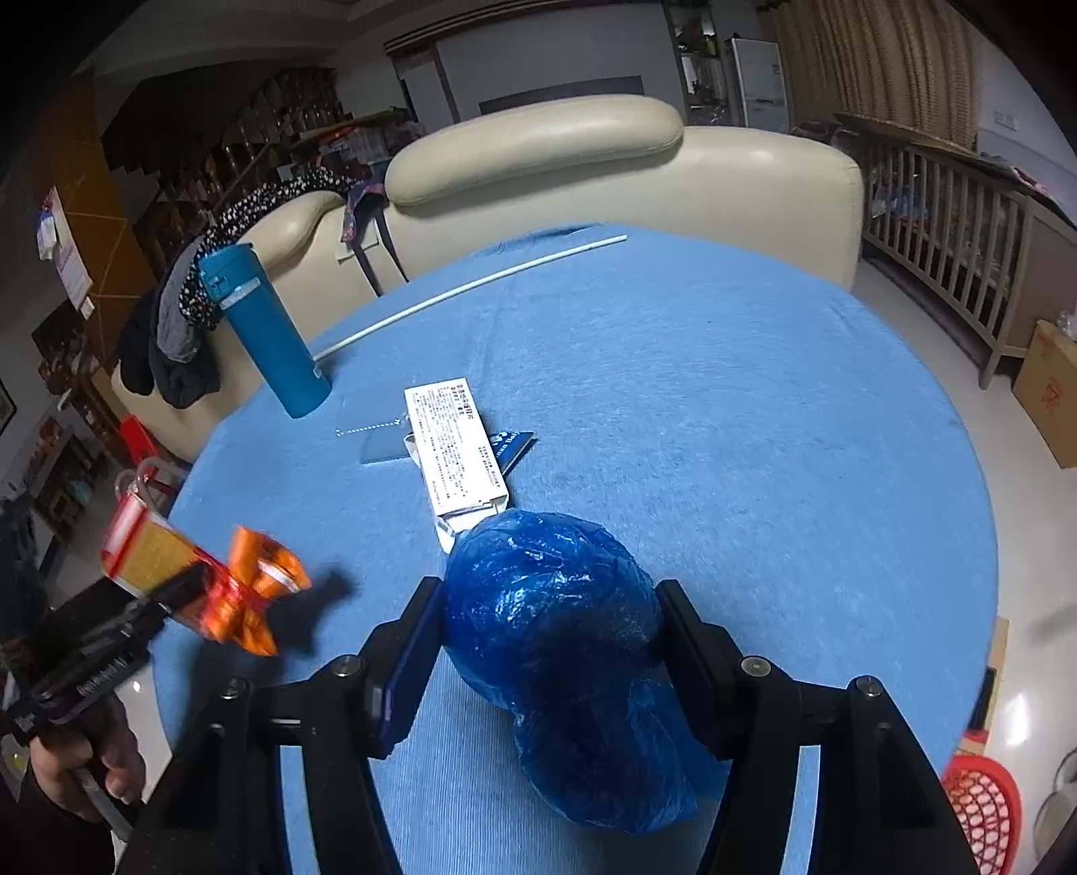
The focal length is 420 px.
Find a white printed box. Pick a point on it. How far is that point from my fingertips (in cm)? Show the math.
Where the fingertips would meet: pixel (547, 589), depth ≈ 12.9 cm
White printed box: pixel (455, 448), depth ≈ 25.8 cm
Forward = object depth − fingertip depth = 25.8 − 12.9 = 12.9 cm
Right of the fingertips ≈ -5.7 cm
Down from the fingertips ≈ -5.3 cm
Straight-line distance = √(forward² + right² + down²) = √(12.9² + (-5.7)² + (-5.3)²) = 15.1 cm
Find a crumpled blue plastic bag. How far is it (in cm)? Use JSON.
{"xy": [557, 640], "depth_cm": 9.5}
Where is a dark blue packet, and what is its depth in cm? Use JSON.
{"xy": [513, 448], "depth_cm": 29.4}
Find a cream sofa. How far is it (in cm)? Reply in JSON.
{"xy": [605, 173], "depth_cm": 53.9}
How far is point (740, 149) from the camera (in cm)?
46.8
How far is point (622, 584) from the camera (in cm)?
10.1
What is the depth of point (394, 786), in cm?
16.1
